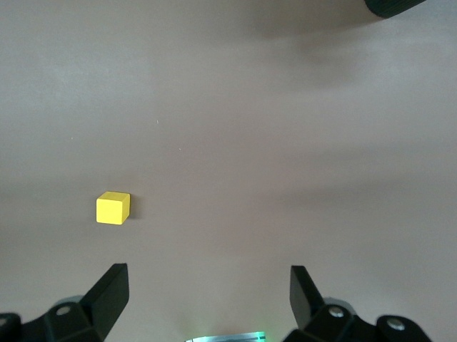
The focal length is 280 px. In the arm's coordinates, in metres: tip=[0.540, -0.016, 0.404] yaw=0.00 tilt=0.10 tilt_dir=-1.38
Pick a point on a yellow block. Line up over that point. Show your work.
Yellow block: pixel (113, 204)
Going straight down, the gripper lands at: (218, 158)
Error right in the image ~ -0.203 m
Error up in the image ~ -0.077 m
Image right, in the arm's axes = (cos(yaw), sin(yaw)) = (cos(0.00), sin(0.00)) = (1.000, 0.000)
Image up, in the arm's axes = (-sin(yaw), cos(yaw)) = (0.000, 1.000)
Move = error right * image right + error up * image up = -0.203 * (1.000, 0.000) + (-0.077) * (0.000, 1.000) = (-0.203, -0.077) m
Goal = tip + move = (0.540, -0.016) + (-0.203, -0.077) = (0.337, -0.093) m
Length of the move = sqrt((-0.203)**2 + (-0.077)**2) = 0.217 m
Lined up to begin with (within 0.02 m)? 0.217 >= 0.02, so no
